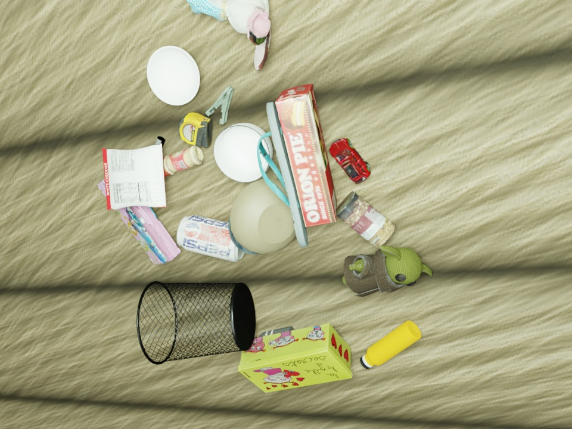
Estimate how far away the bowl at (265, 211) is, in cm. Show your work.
Edge pixels: (262, 178), (262, 254)
True span ≈ 14.5 cm
Span in pixels = 254 − 178 = 76 px
Focal length ≈ 550 px
Depth = focal length × true span ÷ span in pixels = 550 × 14.5 ÷ 76 = 104.9 cm
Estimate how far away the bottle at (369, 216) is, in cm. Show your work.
Edge pixels: (341, 201), (388, 239)
True span ≈ 11.3 cm
Span in pixels = √((388 − 341)² + (239 − 201)²) = 60 px
Depth = focal length × true span ÷ span in pixels = 550 × 11.3 ÷ 60 = 103.6 cm
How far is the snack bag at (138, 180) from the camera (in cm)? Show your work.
Edge pixels: (152, 145), (152, 207)
True span ≈ 12.9 cm
Span in pixels = 207 − 145 = 62 px
Depth = focal length × true span ÷ span in pixels = 550 × 12.9 ÷ 62 = 114.4 cm
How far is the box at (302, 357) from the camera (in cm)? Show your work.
Edge pixels: (238, 368), (350, 348)
True span ≈ 24.8 cm
Span in pixels = √((350 − 238)² + (368 − 348)²) = 114 px
Depth = focal length × true span ÷ span in pixels = 550 × 24.8 ÷ 114 = 119.6 cm
